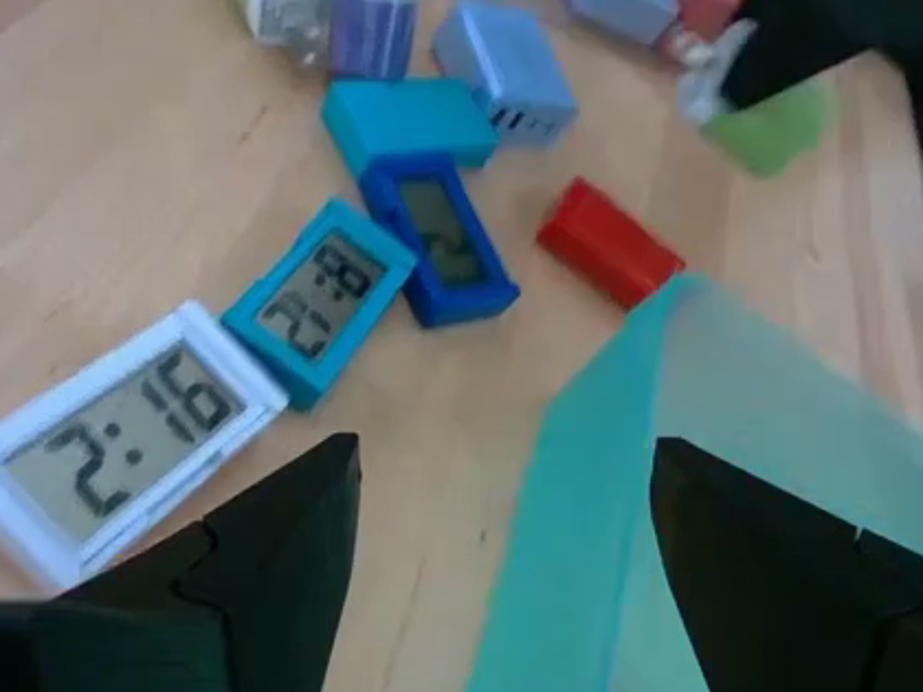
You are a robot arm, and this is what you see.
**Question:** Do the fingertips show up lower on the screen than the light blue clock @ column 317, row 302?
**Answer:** Yes.

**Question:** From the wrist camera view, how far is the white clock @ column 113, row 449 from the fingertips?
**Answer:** 9.0 cm.

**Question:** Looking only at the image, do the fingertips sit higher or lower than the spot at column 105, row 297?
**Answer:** Lower.

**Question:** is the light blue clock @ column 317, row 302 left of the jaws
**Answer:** Yes.

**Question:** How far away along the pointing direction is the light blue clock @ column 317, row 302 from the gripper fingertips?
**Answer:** 10.7 cm.

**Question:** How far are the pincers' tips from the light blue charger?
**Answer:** 22.3 cm.

